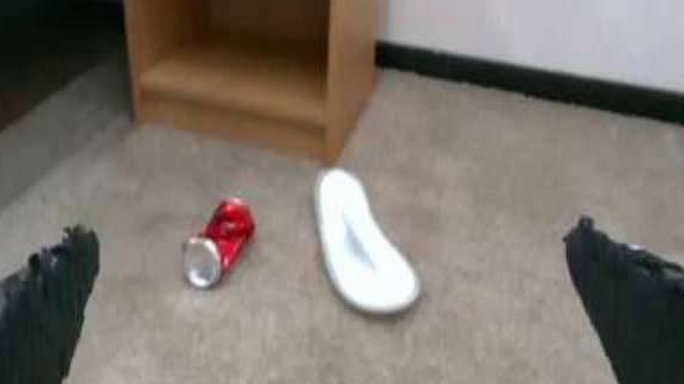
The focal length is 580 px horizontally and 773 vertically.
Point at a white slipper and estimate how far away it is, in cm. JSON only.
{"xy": [371, 274], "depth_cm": 74.6}
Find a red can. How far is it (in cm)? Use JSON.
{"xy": [213, 250], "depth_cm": 75.0}
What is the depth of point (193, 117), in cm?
106.9
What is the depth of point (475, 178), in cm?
97.1
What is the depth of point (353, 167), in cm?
99.3
